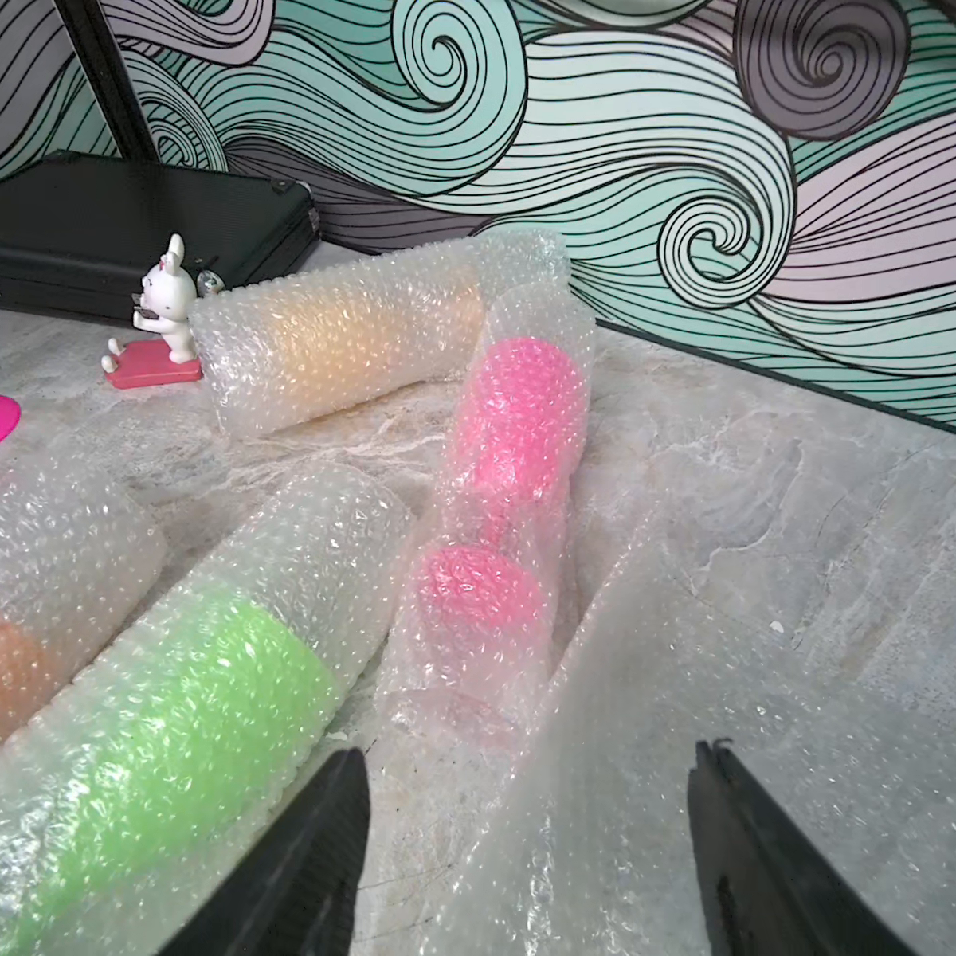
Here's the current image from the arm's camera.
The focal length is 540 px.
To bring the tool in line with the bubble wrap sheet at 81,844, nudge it left.
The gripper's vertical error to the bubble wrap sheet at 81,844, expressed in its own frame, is 0.105 m down.
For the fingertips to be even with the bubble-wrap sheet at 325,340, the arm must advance 0.334 m.
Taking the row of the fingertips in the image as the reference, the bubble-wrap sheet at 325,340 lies above it.
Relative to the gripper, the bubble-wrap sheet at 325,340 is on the left.
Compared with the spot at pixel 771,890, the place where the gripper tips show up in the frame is higher.
